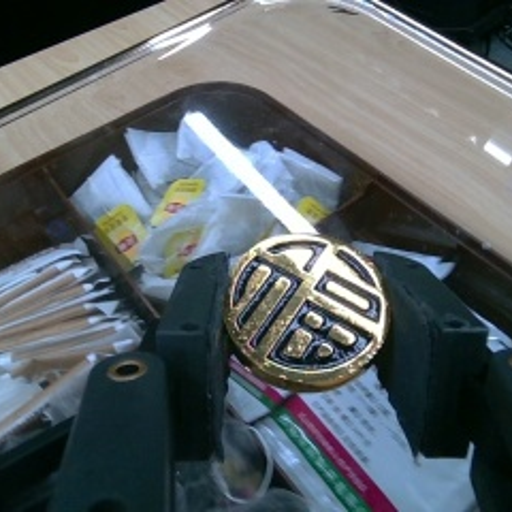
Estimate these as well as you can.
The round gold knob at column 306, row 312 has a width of three centimetres.
